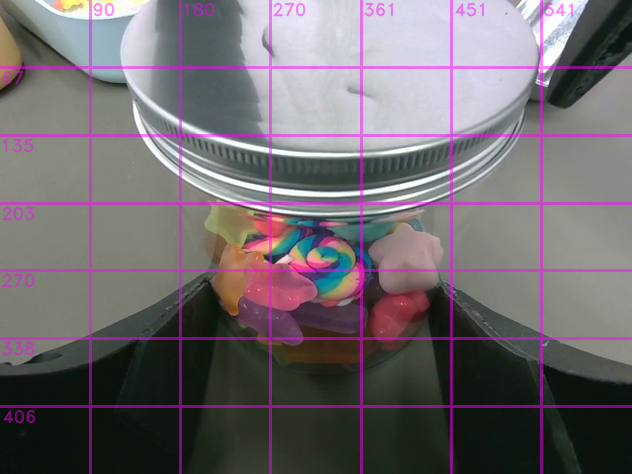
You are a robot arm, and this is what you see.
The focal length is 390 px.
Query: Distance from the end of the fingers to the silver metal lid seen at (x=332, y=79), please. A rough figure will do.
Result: About 9 centimeters
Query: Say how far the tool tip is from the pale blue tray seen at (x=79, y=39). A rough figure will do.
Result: About 19 centimeters
